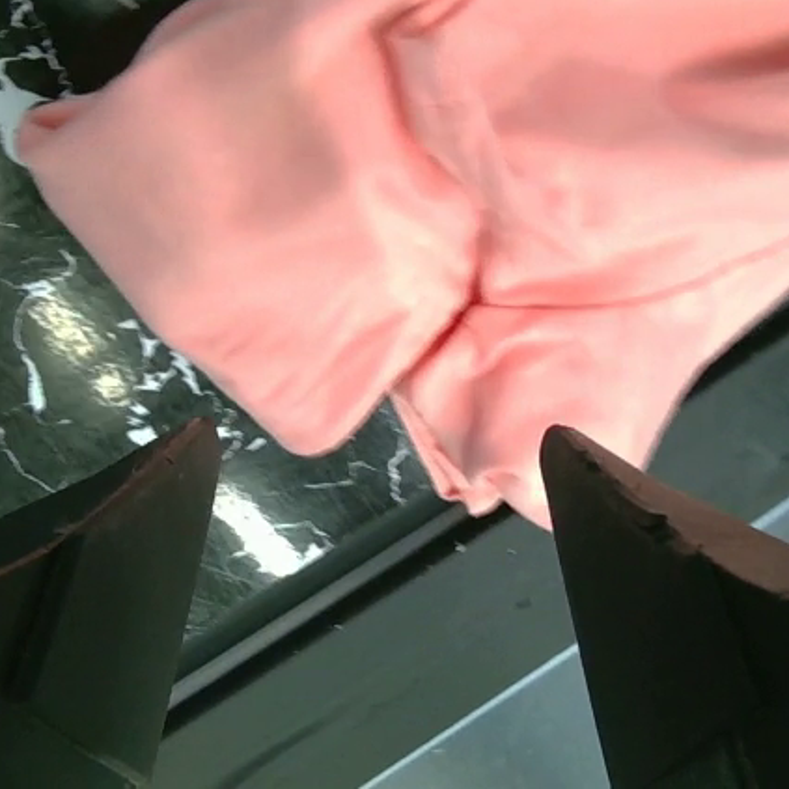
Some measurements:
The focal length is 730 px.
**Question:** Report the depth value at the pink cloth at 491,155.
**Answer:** Its depth is about 161 mm.

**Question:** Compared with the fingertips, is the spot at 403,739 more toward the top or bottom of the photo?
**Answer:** The spot at 403,739 is closer to the bottom edge than the fingertips.

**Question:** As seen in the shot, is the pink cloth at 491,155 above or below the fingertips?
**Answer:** The pink cloth at 491,155 appears above the fingertips in the shot.

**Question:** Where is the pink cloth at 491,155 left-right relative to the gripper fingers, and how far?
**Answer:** About 24 mm to the right, I think.

